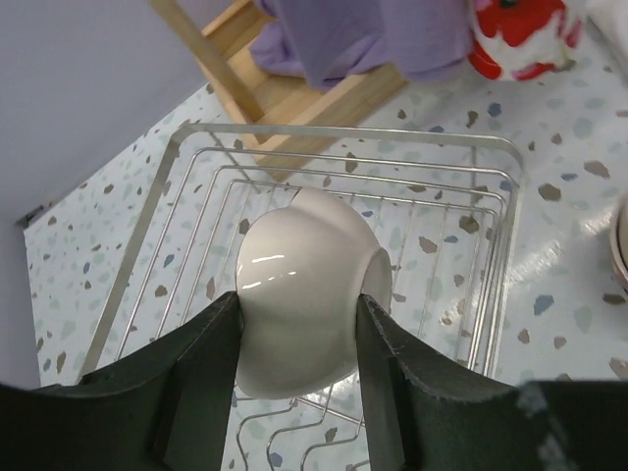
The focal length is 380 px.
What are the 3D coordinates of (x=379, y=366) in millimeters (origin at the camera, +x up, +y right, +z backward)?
(-30, 14, -90)

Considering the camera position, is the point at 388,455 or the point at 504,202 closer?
the point at 388,455

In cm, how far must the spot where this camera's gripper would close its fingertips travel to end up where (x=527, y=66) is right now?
21.5

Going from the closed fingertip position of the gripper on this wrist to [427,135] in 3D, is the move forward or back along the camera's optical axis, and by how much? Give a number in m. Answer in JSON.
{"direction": "forward", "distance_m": 0.115}

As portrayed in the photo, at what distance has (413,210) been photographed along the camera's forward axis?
0.368m

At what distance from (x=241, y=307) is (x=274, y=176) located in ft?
0.996

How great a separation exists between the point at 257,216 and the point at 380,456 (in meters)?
0.365

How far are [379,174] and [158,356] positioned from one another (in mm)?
337

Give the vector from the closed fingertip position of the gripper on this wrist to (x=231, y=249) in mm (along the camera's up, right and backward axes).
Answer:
(12, -93, -288)

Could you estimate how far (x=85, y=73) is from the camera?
48.8 centimetres

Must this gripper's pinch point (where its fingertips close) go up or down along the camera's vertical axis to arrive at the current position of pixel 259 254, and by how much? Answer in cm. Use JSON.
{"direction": "up", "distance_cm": 1.9}

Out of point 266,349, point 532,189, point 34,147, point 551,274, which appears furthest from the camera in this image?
point 34,147

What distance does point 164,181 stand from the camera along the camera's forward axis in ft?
1.192

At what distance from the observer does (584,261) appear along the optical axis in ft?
0.988

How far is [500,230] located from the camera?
0.330 m

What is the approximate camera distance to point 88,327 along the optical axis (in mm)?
484

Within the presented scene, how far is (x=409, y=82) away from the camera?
16.14 inches

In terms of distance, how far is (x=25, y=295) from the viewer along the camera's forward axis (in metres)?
0.559

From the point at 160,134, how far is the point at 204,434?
0.532m

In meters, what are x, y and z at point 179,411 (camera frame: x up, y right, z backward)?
(-0.035, -0.028, -0.076)

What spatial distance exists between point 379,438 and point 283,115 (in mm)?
420

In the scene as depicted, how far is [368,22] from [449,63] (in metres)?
0.064

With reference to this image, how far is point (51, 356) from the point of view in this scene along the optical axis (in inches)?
19.43

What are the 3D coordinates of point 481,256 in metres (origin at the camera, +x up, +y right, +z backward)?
(-0.016, 0.140, -0.332)

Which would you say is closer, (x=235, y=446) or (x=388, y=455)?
(x=388, y=455)

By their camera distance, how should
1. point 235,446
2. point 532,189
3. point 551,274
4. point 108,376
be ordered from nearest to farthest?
point 108,376 → point 551,274 → point 532,189 → point 235,446

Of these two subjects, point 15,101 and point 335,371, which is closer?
point 335,371
